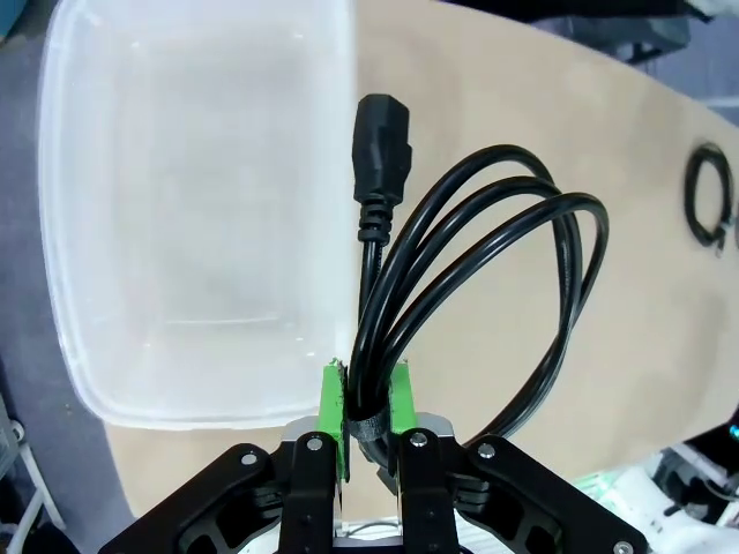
The spot at pixel <620, 341> is at a depth of 20 inches.
Measured from the camera, the farther of the chunky plug located at <383, 143> and the spot at pixel <172, 221> is the spot at pixel <172, 221>.
The range from the camera to the spot at pixel <621, 83> is 16 inches.
Measured from the camera, the spot at pixel <413, 232> is 5 inches away.
Measured from the camera, the spot at pixel <544, 68> is 15 inches away.
The direct distance between the spot at pixel <413, 232> and the spot at pixel <17, 218> works out to 58 inches.
The estimated depth of the spot at pixel <355, 514> from the camera is 19 inches.
Looking through the camera, the spot at pixel <17, 218> is about 40 inches away.
